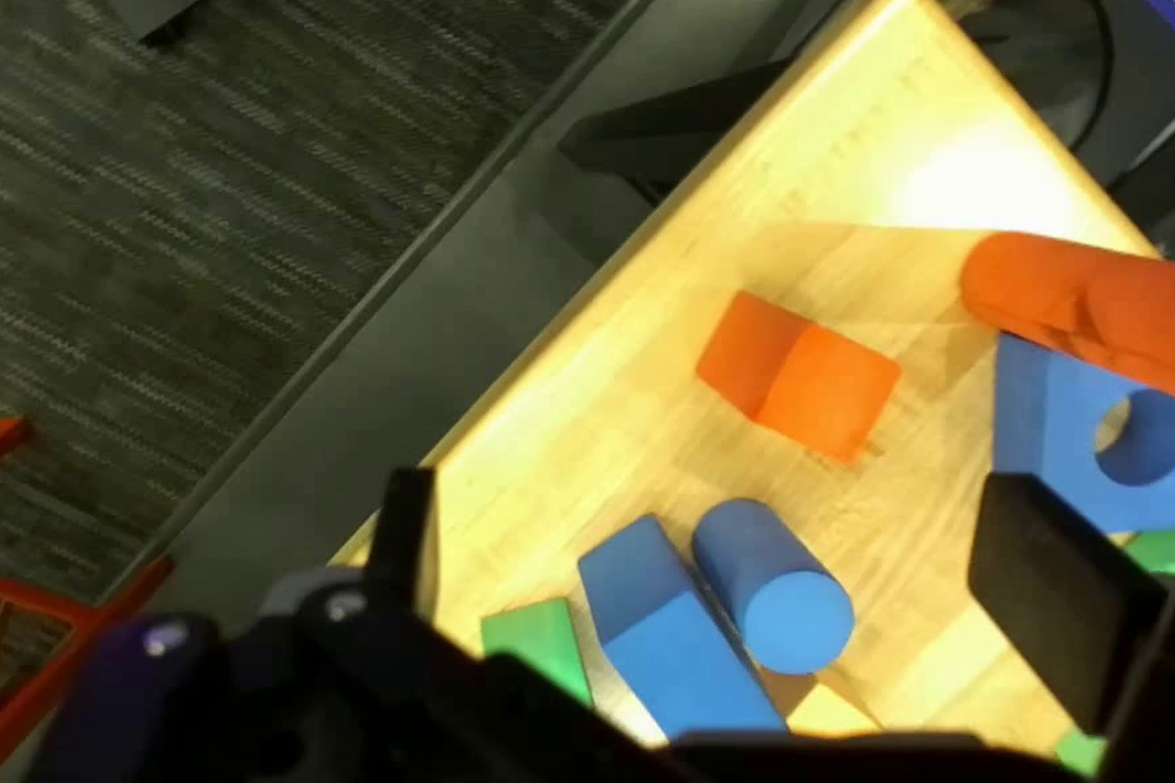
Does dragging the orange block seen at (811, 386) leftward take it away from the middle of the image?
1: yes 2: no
2
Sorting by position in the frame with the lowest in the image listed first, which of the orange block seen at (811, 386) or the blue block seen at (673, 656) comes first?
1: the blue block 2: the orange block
1
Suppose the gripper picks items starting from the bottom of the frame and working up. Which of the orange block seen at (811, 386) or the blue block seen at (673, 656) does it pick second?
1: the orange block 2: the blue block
1
